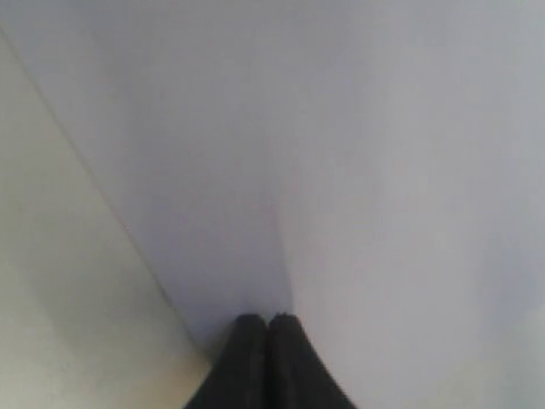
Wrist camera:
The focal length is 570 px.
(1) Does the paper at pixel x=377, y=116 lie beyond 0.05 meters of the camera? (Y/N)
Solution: Y
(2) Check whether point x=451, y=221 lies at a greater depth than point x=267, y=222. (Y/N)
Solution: Y
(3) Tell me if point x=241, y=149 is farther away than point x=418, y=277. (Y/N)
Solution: N
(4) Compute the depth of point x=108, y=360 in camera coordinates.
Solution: about 0.109 meters
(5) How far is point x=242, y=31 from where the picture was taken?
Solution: about 0.101 meters
